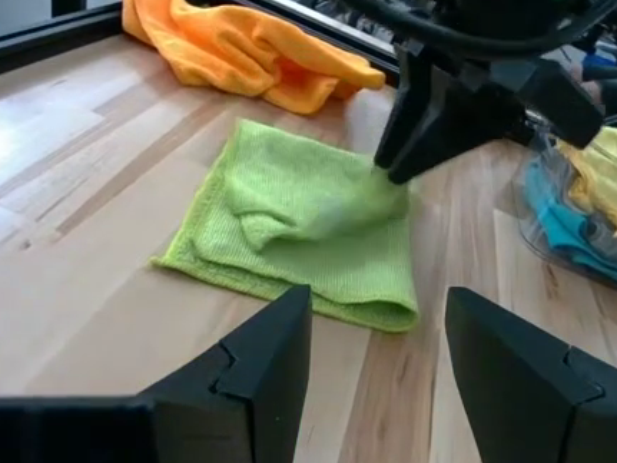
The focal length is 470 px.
Query: Depth-wise, which is further back, the lime green towel near [299, 212] or the orange towel near [235, 46]?
Result: The orange towel.
Query: Camera-to-pixel [163, 321] range? (in m)
Result: 0.243 m.
Query: How far away does pixel [308, 46] sit from the point where this was shot? (in m)
Result: 0.442 m.
Query: Which one is closer to the lens, pixel [473, 298] or pixel [289, 75], in this image?
Result: Pixel [473, 298].
Query: What's the range from the camera to pixel [291, 360]? (in m)
Result: 0.080 m.
Query: Tell me how far it is between the orange towel near [235, 46] and the lime green towel near [299, 212]. (in m)
Result: 0.203 m.
